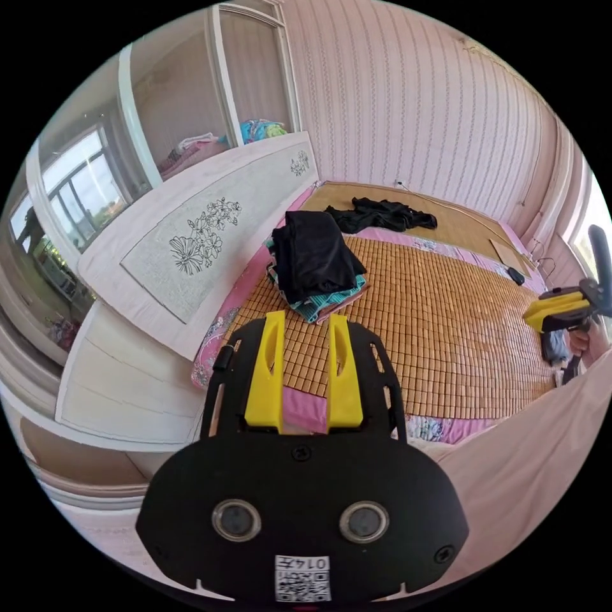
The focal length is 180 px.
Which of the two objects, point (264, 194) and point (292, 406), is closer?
point (292, 406)

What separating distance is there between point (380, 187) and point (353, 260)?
1.712 metres

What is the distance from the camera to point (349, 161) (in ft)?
5.407

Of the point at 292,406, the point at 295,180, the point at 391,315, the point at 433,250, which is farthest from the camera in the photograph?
the point at 295,180

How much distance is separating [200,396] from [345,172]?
8.881 ft

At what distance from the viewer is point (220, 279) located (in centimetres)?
88.2

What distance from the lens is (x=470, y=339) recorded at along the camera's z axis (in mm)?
686

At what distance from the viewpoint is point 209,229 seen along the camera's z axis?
0.746 m

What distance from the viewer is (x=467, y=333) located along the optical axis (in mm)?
704

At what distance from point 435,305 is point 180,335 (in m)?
1.263

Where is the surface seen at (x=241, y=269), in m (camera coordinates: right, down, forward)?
(-0.410, -0.256, 1.026)

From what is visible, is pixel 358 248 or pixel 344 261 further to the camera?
pixel 358 248

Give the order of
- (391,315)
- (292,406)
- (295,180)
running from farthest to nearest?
(295,180), (391,315), (292,406)

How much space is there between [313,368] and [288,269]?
0.397 metres

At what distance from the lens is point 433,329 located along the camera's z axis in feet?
2.432

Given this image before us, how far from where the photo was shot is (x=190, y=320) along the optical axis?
735 millimetres

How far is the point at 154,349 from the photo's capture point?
695 mm

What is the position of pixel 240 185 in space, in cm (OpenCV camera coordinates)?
(-40.3, -73.4, 85.4)

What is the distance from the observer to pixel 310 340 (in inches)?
30.59

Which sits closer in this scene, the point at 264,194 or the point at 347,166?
the point at 264,194

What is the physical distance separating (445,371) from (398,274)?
575mm

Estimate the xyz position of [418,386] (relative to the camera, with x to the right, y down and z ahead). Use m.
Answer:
(0.445, 0.303, 0.616)

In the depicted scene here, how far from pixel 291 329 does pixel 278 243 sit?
0.376m
